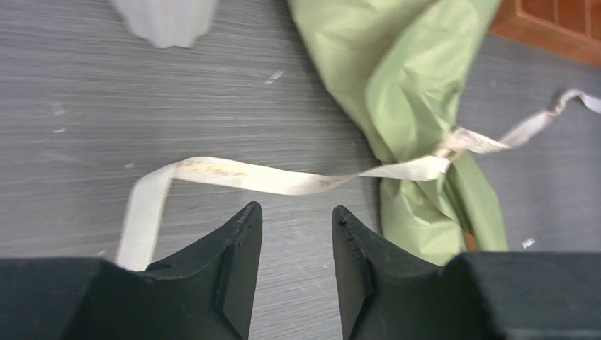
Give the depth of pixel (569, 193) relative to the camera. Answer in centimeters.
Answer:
50.9
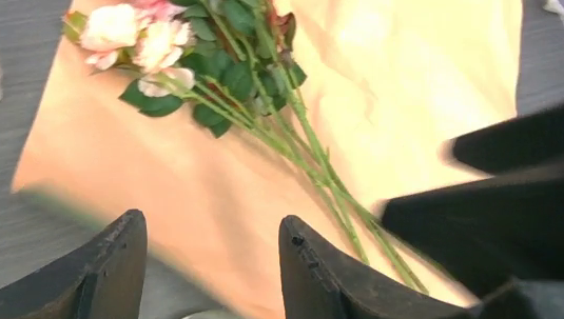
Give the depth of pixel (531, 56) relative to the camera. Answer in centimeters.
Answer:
66.1
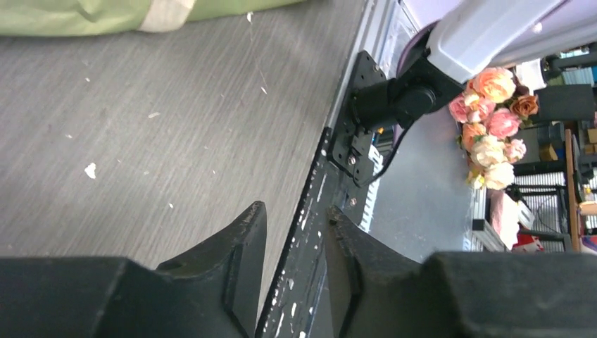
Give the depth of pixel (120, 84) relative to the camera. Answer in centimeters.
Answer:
23.7
